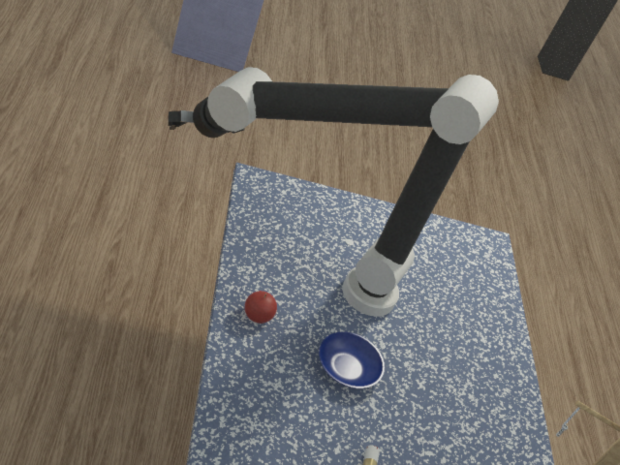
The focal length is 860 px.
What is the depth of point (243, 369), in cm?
166.7
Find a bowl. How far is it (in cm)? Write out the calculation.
Position in the image: (351, 359)
Endpoints: (327, 336), (374, 383)
Span in pixels = √((374 − 327)² + (383 − 336)²) = 66 px
True span ≈ 13.4 cm
Depth = focal length × true span ÷ span in pixels = 860 × 13.4 ÷ 66 = 174.6 cm
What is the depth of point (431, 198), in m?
1.673
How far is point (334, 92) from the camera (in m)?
1.605
